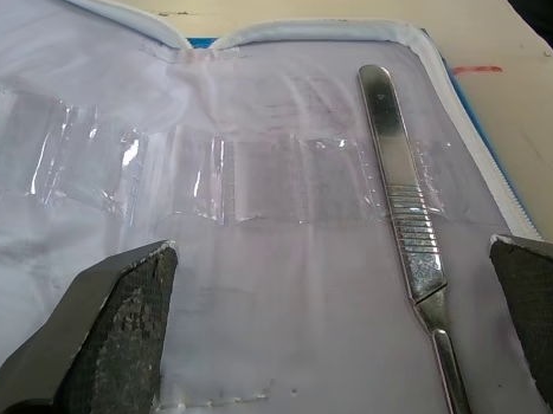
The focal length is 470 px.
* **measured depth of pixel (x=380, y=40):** 15.9 cm
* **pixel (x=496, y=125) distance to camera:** 13.5 cm
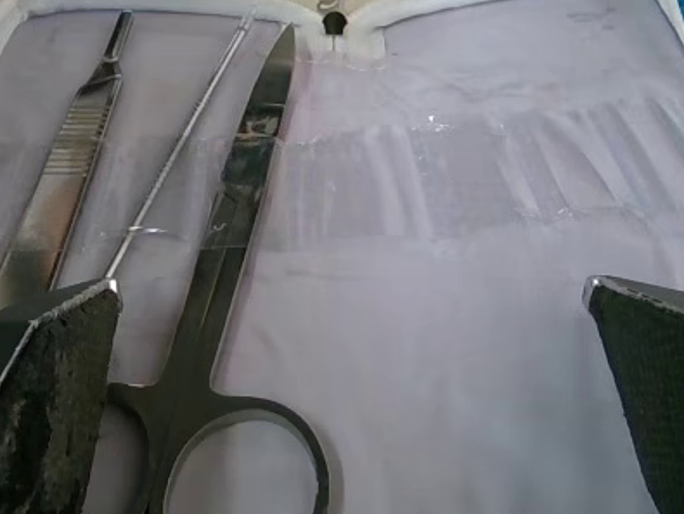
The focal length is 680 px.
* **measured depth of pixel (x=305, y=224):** 12.1 cm
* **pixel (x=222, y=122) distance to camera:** 14.1 cm
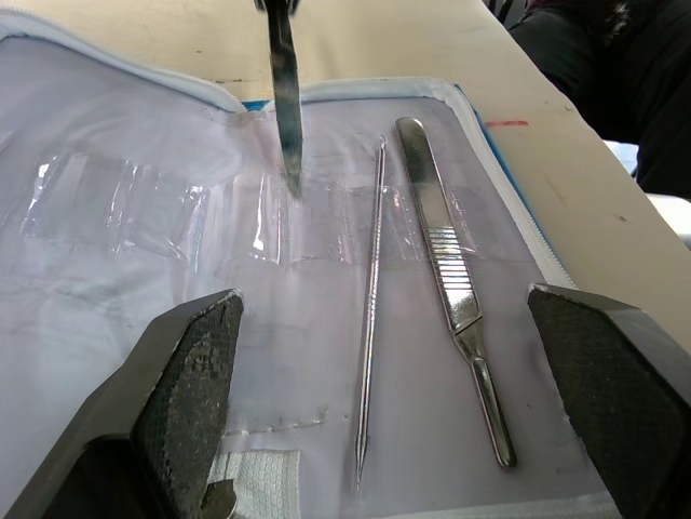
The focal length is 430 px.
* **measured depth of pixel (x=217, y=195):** 12.4 cm
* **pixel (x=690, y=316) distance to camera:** 10.1 cm
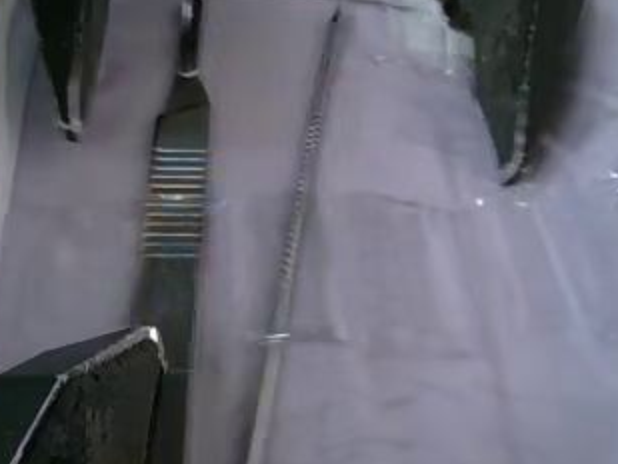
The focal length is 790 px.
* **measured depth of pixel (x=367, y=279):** 12.0 cm
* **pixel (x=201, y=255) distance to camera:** 12.1 cm
